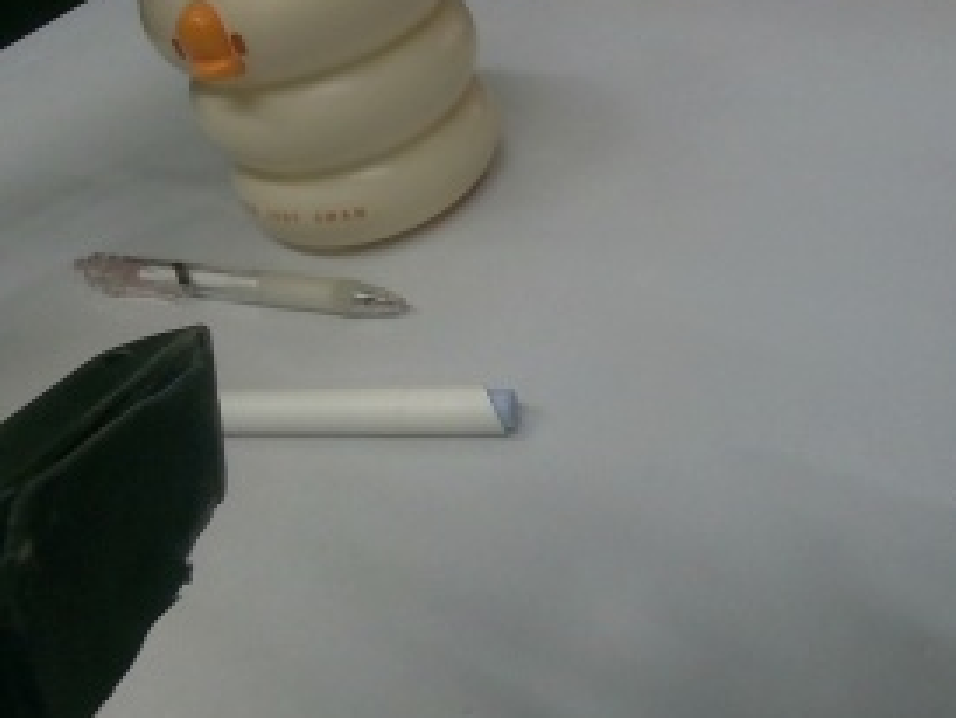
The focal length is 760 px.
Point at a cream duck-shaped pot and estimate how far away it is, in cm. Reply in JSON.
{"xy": [316, 36], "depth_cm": 21.6}
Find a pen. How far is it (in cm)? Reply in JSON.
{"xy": [120, 274], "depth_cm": 29.1}
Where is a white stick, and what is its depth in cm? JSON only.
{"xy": [358, 411], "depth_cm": 20.5}
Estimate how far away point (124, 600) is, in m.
0.068
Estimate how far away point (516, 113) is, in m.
0.320
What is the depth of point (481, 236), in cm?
26.6
